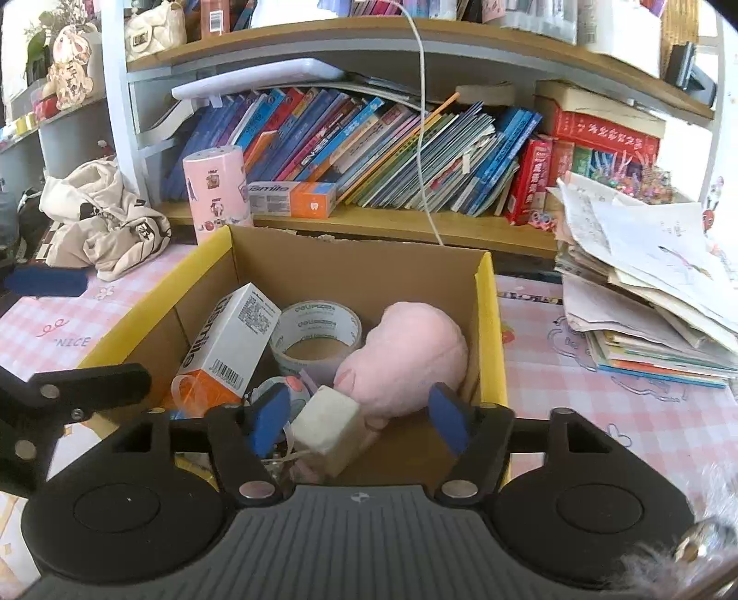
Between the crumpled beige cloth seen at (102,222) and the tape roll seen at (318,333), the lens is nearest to the tape roll.
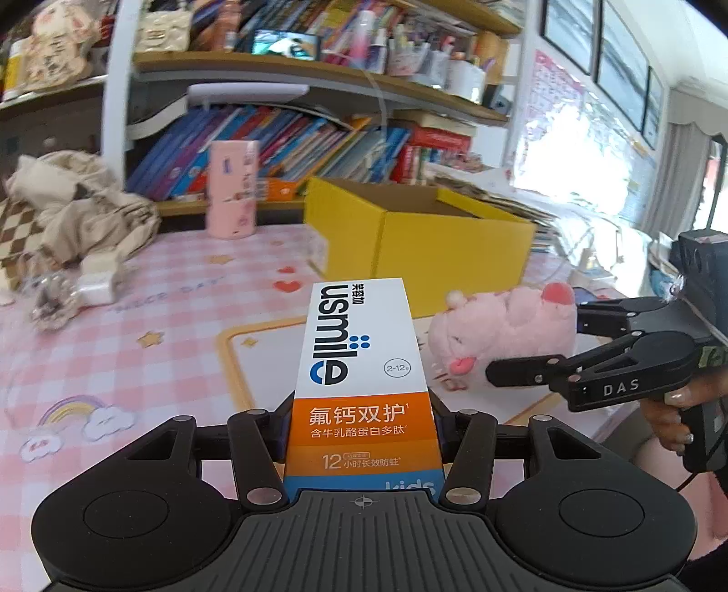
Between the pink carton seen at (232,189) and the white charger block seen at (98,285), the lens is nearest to the white charger block.
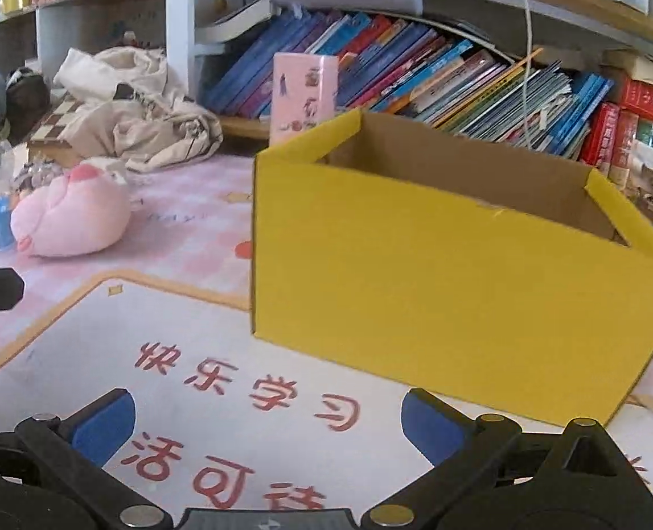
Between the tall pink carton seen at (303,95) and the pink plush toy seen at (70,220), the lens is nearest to the pink plush toy.
